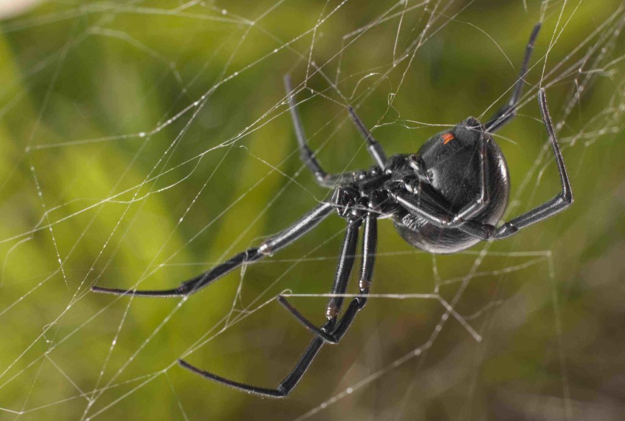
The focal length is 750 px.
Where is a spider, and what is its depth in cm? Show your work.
Location: (402, 195)
Endpoints: (181, 360), (552, 124)
Apparent size = √((552 - 181)² + (360 - 124)²) = 440 px
Physical size ≈ 2.8 cm
Distance from the camera = focal length · physical size / apparent size = 750 · 2.8 / 440 = 4.8 cm
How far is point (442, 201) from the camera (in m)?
0.048
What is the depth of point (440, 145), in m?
0.048
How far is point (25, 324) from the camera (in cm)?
5.5
